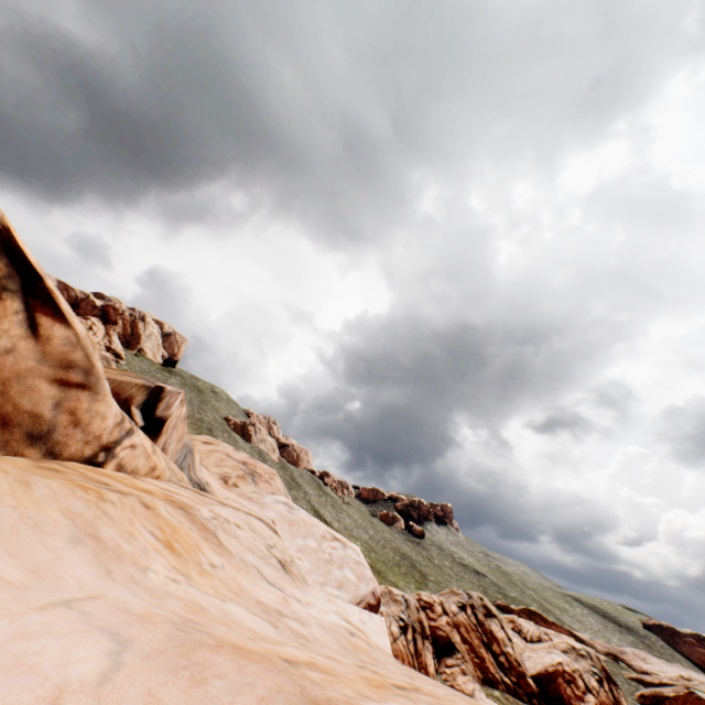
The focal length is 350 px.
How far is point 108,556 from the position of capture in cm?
402

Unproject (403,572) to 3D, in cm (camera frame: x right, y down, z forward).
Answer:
(951, 4080, 6544)

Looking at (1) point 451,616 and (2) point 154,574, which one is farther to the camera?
(1) point 451,616

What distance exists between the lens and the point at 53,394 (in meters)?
6.29

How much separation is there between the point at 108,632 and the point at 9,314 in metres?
5.60

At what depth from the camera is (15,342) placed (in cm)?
583

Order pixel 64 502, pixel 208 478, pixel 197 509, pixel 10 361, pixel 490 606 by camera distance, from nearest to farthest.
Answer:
pixel 64 502
pixel 10 361
pixel 197 509
pixel 208 478
pixel 490 606

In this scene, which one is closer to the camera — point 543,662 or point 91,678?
point 91,678

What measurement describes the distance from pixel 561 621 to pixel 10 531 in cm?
9810

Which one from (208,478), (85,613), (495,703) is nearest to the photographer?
(85,613)

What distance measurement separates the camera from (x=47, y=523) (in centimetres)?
381

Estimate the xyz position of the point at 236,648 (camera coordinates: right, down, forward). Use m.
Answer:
(-1.04, 2.64, 3.15)

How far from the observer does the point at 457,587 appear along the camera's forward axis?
226 feet

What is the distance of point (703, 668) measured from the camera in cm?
7581

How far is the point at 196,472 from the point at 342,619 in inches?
511

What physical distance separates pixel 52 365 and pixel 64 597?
4852 mm

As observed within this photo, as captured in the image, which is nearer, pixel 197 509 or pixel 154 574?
pixel 154 574

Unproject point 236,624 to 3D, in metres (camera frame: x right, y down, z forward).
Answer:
(-1.39, 3.26, 4.23)

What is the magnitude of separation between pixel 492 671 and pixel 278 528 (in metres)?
41.5

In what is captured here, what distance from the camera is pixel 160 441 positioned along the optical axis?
12062 mm

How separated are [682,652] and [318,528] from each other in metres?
111

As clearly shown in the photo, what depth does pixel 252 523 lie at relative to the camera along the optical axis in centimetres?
880

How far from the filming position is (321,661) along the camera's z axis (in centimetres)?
386
